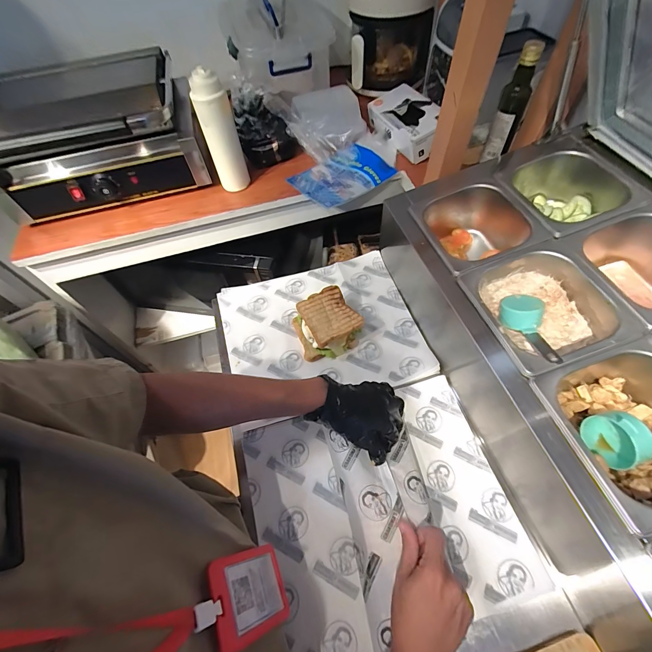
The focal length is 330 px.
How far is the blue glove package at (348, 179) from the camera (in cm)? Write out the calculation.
Edge pixels: (287, 180), (397, 171)
Physical size ≈ 25.2 cm
Size in pixels = √((397 - 287)² + (180 - 171)²) = 110 px
Depth = focal length × physical size / size in pixels = 330 × 25.2 / 110 = 75.6 cm
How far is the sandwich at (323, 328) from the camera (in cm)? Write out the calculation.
Edge pixels: (303, 349), (362, 318)
Physical size ≈ 12.4 cm
Size in pixels = √((362 - 303)² + (349 - 318)²) = 67 px
Depth = focal length × physical size / size in pixels = 330 × 12.4 / 67 = 61.1 cm
